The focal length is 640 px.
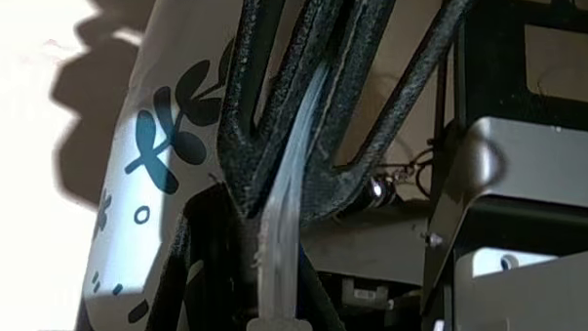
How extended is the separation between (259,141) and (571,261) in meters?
0.277

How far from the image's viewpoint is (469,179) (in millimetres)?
419

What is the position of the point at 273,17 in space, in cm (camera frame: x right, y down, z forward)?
(-0.3, -2.0, 9.0)

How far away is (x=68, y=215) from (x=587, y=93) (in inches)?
14.67

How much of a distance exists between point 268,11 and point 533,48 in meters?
0.412

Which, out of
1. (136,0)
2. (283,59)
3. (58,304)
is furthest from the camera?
(136,0)

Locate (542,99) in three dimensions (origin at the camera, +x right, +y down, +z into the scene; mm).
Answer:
(158, -41, 455)

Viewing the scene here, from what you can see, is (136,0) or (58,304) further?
(136,0)

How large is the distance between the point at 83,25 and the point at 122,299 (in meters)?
0.159

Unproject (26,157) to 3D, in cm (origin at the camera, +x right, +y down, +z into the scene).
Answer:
(-10.2, -0.4, 23.2)

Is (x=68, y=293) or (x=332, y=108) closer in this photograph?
(x=332, y=108)

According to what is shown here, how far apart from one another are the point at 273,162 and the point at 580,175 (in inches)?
15.67

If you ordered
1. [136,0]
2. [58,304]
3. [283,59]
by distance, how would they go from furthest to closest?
[136,0]
[58,304]
[283,59]

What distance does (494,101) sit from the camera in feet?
1.442

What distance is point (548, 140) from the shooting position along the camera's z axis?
1.453 feet

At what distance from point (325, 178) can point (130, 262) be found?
2.52 inches

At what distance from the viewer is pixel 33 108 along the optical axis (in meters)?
0.239

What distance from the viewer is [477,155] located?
42.1 cm

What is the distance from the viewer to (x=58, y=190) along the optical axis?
0.232m

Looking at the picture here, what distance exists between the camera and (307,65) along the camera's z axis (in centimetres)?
8.9

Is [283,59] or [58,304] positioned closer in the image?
[283,59]

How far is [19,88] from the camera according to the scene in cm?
24.0

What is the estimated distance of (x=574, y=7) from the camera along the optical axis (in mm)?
492
